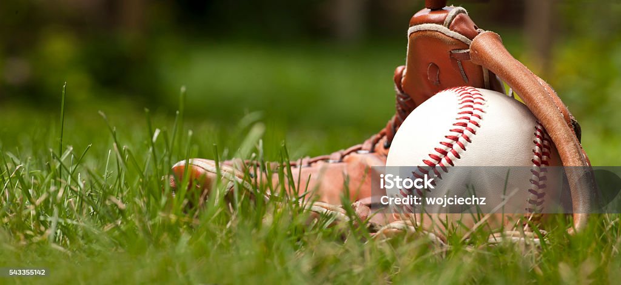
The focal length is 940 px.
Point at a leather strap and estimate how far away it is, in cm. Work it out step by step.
Pixel: (544, 113)
Endpoints: (487, 31), (593, 207)
Size in pixels = sqrt((593 - 487)**2 + (207 - 31)**2) = 205 px
True size ~ 8.6 cm
Distance = focal length * true size / size in pixels = 940 * 8.6 / 205 = 39.4 cm
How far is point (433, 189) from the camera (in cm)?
40.2
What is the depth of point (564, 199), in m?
0.40
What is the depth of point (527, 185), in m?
0.39
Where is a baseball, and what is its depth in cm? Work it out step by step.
Pixel: (481, 148)
Endpoints: (388, 155), (560, 167)
Size in pixels = sqrt((560 - 388)**2 + (167 - 155)**2) = 172 px
True size ~ 7.3 cm
Distance = focal length * true size / size in pixels = 940 * 7.3 / 172 = 39.9 cm
